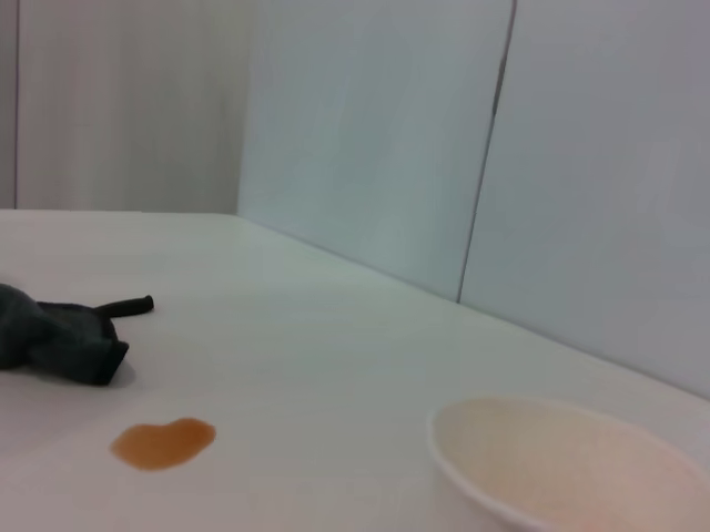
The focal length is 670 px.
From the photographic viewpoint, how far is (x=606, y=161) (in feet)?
1.682

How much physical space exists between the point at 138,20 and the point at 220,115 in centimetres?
24.4

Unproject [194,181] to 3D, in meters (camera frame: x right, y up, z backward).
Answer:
(-0.282, 0.147, -1.134)

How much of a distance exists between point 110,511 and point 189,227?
54.6 cm

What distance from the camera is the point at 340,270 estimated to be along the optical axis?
2.256ft

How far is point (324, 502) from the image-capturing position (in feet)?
0.959

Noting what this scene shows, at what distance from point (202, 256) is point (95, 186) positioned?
72.7 centimetres

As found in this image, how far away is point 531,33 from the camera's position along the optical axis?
21.65 inches

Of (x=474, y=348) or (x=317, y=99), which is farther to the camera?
(x=317, y=99)

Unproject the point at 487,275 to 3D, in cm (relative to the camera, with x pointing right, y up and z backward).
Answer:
(11.2, -0.6, -60.2)

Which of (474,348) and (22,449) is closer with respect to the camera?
(22,449)

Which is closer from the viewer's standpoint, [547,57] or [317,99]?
[547,57]

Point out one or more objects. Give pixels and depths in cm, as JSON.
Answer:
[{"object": "grey panelled wall", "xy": [366, 144], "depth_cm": 69.6}]

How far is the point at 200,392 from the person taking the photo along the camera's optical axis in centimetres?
37.8

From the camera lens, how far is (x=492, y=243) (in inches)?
23.44

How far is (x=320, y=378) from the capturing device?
0.418 metres

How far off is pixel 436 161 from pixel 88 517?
0.454 m

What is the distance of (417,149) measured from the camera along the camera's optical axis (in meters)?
0.647
